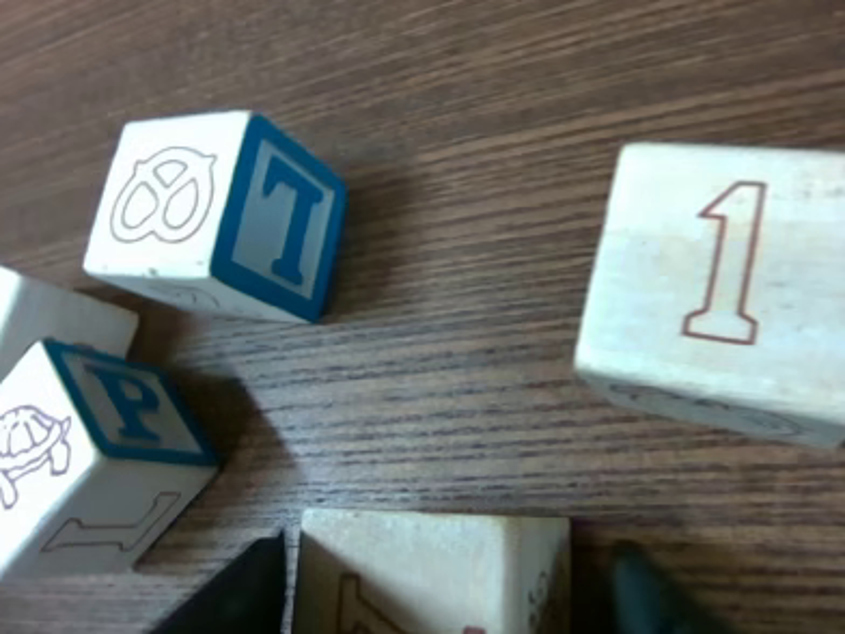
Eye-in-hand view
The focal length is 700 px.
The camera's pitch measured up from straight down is 30°.
